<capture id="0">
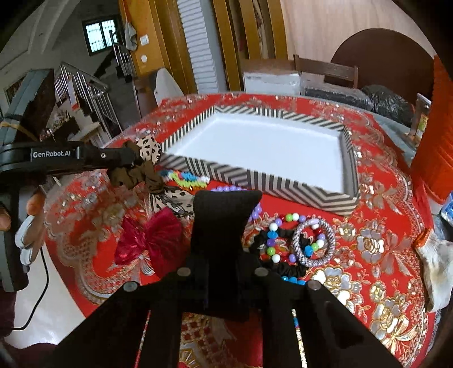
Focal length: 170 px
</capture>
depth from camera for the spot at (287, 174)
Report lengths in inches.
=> Depth: 9.9 inches.
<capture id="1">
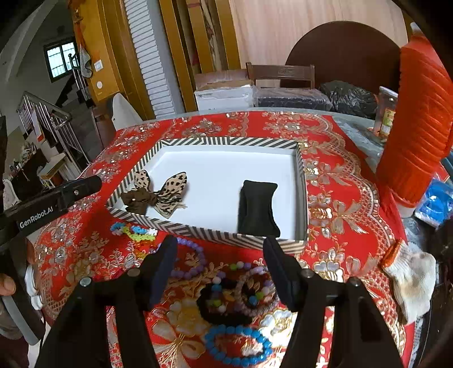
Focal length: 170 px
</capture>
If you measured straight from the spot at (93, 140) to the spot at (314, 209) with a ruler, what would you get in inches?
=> Looks like 115.6 inches.
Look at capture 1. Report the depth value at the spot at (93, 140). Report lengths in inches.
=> Estimated at 82.9 inches.
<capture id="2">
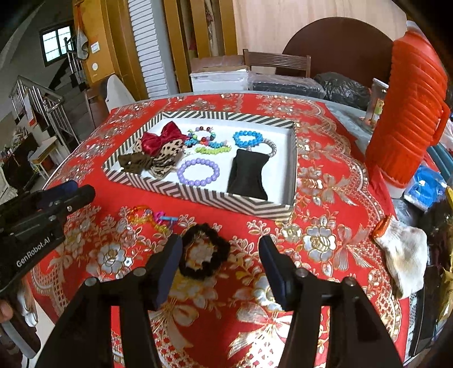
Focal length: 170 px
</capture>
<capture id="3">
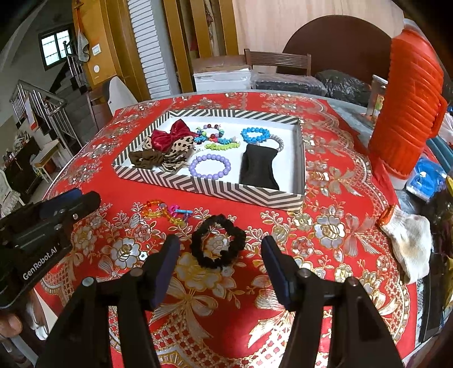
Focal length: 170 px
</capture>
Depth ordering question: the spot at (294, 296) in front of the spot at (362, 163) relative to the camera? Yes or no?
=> yes
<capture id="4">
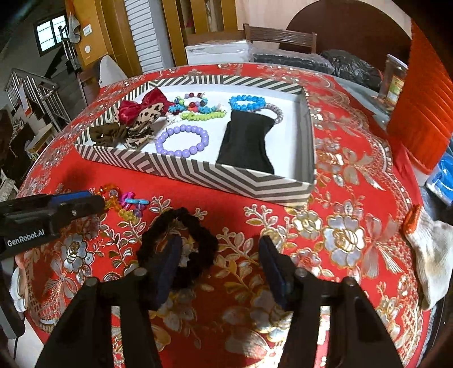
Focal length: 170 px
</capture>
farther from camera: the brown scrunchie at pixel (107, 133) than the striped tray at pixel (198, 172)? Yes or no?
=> yes
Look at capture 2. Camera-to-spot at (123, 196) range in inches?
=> 10.6 inches or so.
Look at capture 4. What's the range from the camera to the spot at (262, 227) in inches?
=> Its depth is about 5.4 inches.
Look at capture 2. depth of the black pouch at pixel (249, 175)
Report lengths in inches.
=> I'd estimate 8.7 inches.
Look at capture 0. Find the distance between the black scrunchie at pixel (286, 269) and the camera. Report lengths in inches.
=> Around 5.9 inches.
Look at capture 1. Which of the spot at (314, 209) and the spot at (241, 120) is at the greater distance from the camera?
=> The spot at (241, 120) is more distant.
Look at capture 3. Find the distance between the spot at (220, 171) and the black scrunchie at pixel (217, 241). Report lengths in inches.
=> About 4.5 inches apart.
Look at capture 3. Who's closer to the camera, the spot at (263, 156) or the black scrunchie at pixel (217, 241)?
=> The black scrunchie at pixel (217, 241) is nearer the lens.
